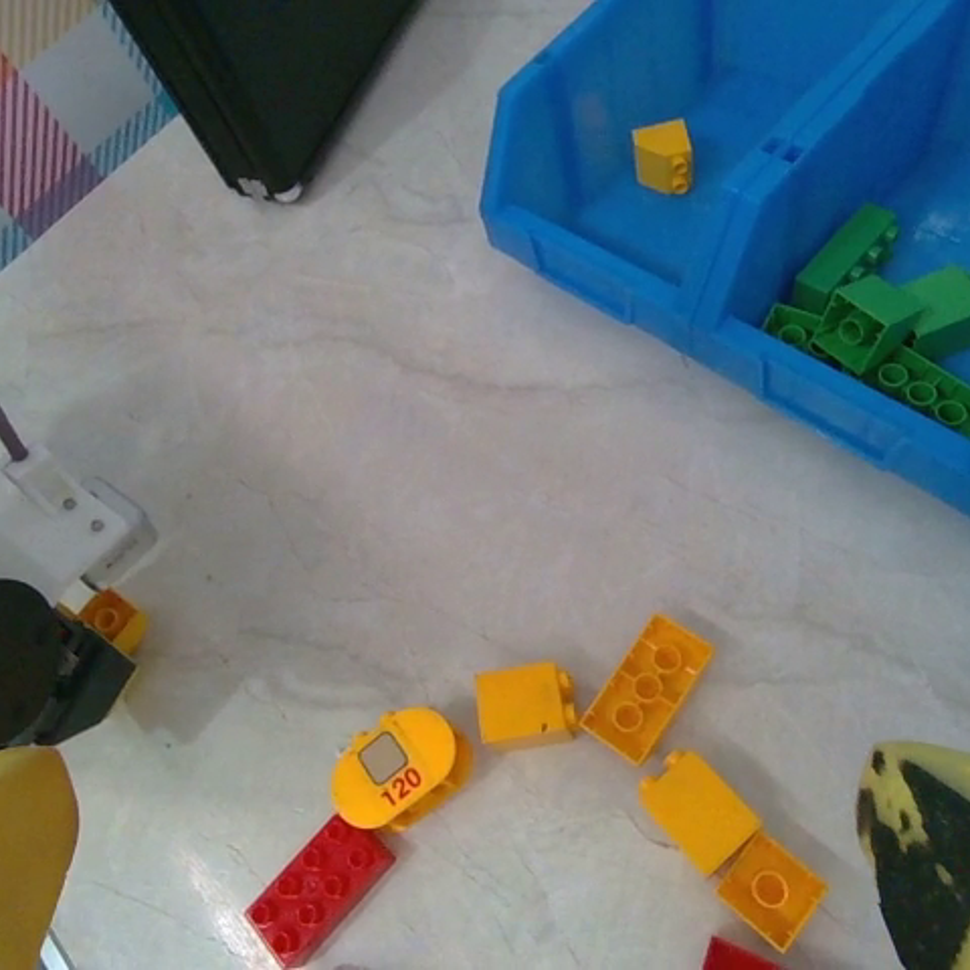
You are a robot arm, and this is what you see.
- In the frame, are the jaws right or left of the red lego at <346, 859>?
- right
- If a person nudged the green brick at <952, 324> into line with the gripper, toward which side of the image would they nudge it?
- left
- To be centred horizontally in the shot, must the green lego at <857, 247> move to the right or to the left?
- left
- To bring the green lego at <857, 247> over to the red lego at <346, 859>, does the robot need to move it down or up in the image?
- down
